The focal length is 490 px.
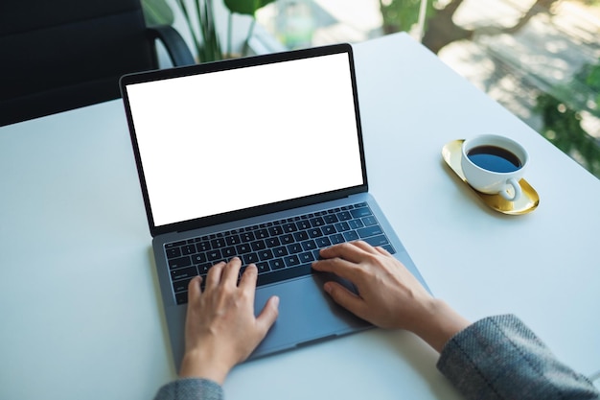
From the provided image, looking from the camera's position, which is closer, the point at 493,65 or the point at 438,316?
the point at 438,316

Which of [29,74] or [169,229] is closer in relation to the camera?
[169,229]

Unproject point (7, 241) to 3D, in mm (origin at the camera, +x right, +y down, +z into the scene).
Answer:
(-452, 64, 758)

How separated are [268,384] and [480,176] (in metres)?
0.49

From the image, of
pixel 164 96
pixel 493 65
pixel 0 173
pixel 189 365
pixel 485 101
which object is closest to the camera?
pixel 189 365

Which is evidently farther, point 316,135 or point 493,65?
point 493,65

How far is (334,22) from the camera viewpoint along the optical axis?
2.19 meters

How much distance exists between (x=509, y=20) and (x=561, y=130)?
0.39 m

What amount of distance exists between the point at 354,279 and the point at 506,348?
0.21 meters

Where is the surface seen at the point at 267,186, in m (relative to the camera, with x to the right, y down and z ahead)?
(-0.05, -0.02, 0.78)

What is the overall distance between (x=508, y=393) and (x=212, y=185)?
488mm

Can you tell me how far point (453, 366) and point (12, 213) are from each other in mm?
707

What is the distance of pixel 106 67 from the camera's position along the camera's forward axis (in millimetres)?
1259

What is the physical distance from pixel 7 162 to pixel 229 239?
0.46 meters

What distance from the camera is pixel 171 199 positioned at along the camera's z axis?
74 centimetres

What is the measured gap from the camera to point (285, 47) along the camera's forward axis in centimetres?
217

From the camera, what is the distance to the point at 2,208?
81 cm

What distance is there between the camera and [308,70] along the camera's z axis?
2.53ft

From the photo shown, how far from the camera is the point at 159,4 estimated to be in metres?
1.67

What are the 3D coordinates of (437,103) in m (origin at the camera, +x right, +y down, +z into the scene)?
(0.30, -0.21, 1.06)

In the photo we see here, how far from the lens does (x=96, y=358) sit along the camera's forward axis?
0.61 m

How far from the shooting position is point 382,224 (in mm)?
777

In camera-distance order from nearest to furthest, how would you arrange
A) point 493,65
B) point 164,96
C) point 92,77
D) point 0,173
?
point 164,96 < point 0,173 < point 92,77 < point 493,65
